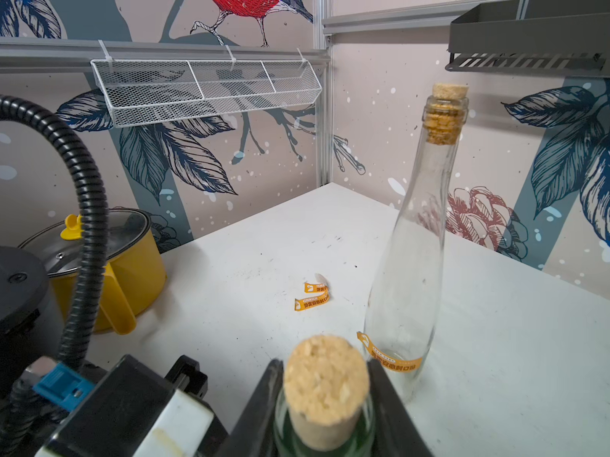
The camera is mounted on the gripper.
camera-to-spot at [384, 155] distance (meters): 0.712
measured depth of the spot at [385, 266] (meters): 0.241
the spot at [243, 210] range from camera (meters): 0.765
